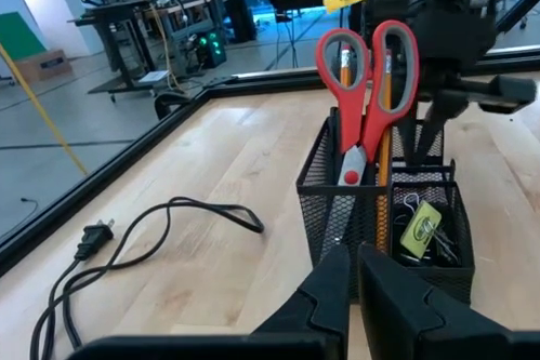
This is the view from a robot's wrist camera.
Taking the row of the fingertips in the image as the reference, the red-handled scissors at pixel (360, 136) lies above it.
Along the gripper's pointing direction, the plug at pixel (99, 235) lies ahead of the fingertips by 0.218 meters.
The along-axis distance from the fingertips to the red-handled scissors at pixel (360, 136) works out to 0.140 meters.
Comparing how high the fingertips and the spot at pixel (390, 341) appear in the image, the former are higher.
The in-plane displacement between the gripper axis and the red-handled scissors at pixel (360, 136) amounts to 0.019 meters right and 0.012 meters up.
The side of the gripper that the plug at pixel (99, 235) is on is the left.
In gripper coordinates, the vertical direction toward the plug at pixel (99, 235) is down.
